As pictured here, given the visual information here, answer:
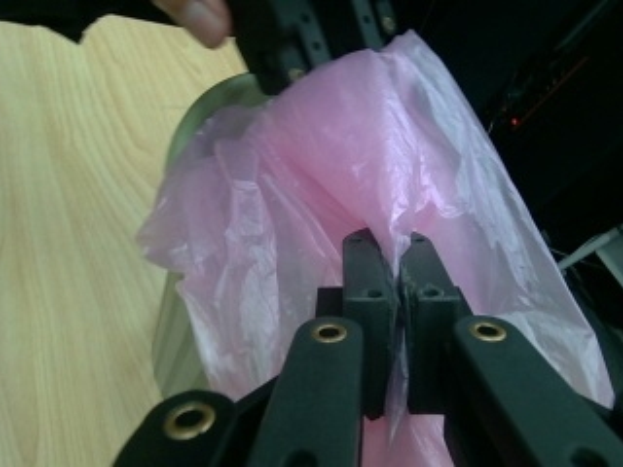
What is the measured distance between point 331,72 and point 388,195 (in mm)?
56

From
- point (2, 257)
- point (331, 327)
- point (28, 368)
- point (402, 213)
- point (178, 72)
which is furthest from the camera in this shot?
point (178, 72)

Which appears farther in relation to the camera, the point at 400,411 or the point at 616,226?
the point at 616,226

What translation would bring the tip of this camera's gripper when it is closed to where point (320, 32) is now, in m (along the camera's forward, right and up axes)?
(0.064, -0.015, 0.090)

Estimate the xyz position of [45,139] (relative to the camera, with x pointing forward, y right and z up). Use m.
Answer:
(0.388, -0.230, 0.082)

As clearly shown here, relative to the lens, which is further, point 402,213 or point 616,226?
point 616,226

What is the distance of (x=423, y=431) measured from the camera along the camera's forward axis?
0.082m

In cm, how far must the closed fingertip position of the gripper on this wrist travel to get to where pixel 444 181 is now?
4.3

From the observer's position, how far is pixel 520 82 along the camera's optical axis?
5.870 ft

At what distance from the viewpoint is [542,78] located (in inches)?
70.21

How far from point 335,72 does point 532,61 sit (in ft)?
6.412

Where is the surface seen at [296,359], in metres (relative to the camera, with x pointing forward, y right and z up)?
(0.064, -0.002, -0.019)

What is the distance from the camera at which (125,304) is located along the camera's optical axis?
0.336m

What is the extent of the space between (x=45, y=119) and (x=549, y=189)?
5.424ft

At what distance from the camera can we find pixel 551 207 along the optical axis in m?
1.634

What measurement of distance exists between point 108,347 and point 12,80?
270mm

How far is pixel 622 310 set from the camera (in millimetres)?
1816

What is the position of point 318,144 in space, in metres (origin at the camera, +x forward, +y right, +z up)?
(0.127, 0.002, 0.026)

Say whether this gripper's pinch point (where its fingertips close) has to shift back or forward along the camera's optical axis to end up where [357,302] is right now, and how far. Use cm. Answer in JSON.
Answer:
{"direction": "back", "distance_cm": 3.4}

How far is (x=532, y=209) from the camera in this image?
1.625 meters

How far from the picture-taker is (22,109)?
1.296 feet

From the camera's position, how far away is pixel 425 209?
0.414 ft

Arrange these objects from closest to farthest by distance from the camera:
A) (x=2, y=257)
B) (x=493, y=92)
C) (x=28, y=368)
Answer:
1. (x=28, y=368)
2. (x=2, y=257)
3. (x=493, y=92)

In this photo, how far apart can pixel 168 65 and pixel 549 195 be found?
1509mm

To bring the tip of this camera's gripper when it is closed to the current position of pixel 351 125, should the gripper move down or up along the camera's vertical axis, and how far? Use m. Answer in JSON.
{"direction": "up", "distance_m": 0.038}

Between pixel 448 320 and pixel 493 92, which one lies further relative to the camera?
pixel 493 92

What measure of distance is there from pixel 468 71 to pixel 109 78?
1.500 m
